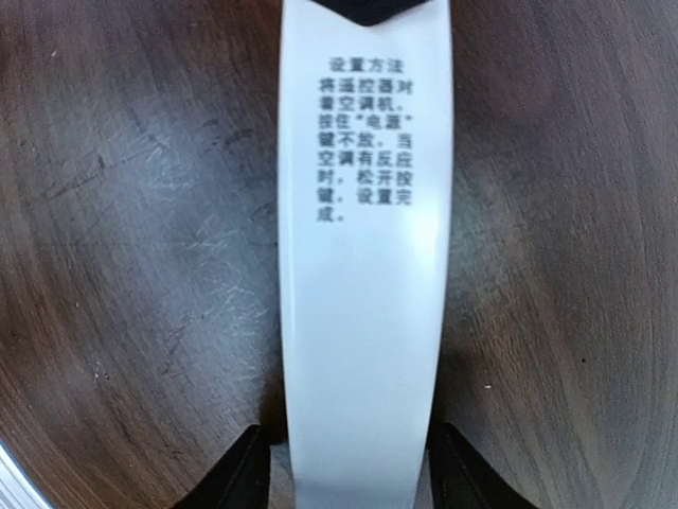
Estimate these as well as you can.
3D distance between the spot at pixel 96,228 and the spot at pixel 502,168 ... 11cm
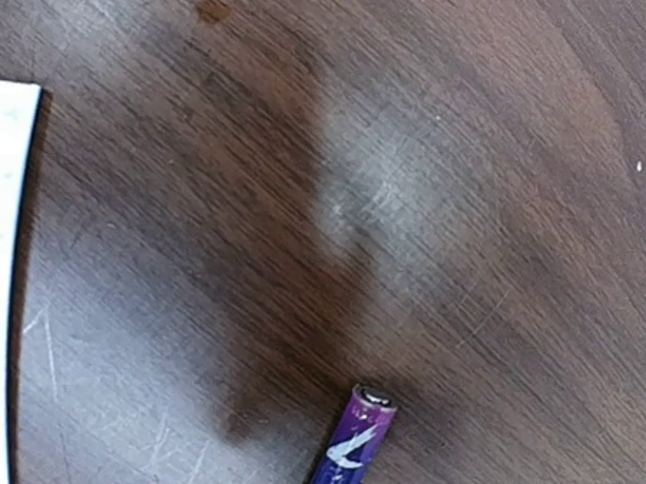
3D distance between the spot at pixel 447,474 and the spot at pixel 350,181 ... 8cm
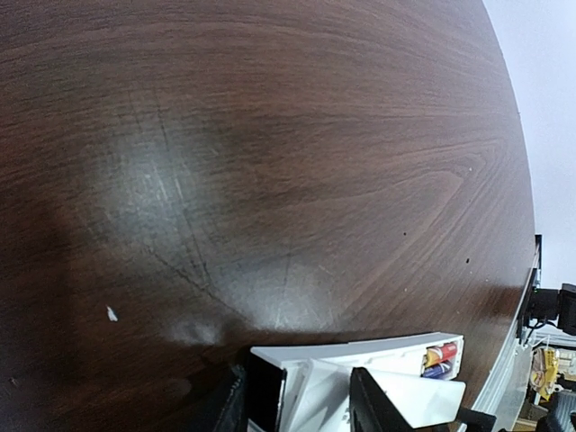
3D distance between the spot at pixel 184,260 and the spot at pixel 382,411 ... 7cm
